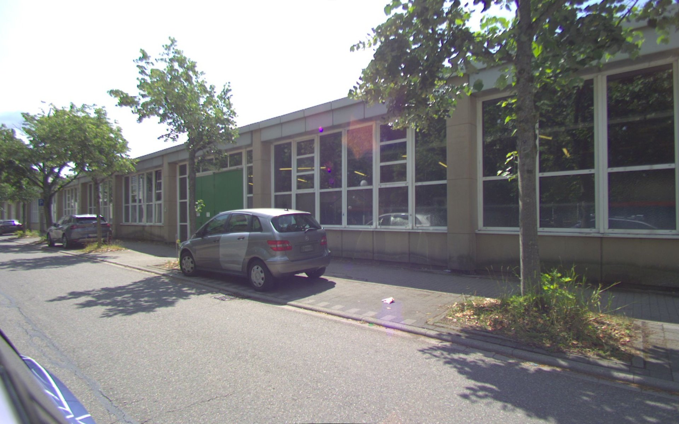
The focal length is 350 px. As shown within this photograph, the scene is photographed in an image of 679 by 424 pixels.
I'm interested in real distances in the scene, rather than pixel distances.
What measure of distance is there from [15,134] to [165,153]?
1041 centimetres

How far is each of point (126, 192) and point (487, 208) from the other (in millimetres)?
23205

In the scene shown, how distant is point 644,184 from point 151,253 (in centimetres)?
1689

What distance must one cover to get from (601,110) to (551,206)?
202cm

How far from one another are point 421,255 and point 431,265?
0.36 metres

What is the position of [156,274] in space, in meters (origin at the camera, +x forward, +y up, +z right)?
(9.48, -1.65, -4.79)

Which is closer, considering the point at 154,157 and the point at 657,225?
the point at 657,225

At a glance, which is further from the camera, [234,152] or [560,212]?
[234,152]

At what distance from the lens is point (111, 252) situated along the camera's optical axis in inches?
613

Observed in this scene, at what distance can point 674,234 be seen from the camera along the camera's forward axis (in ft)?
20.4

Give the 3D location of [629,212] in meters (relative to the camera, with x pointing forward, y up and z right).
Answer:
(6.73, -0.02, 5.63)

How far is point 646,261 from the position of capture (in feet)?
20.6

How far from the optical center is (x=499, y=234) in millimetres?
7849

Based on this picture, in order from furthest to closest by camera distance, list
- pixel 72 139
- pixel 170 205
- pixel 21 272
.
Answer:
pixel 170 205
pixel 72 139
pixel 21 272

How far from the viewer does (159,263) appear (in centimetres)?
1186

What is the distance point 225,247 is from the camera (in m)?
7.52

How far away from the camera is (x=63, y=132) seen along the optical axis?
15.1 metres

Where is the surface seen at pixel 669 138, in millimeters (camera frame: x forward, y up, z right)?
(19863, 3960, 18879)

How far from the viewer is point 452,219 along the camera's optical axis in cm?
986

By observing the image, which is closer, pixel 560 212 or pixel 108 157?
pixel 560 212

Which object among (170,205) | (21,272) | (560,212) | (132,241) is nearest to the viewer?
(560,212)

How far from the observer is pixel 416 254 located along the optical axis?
364 inches

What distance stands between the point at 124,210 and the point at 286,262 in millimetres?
21096
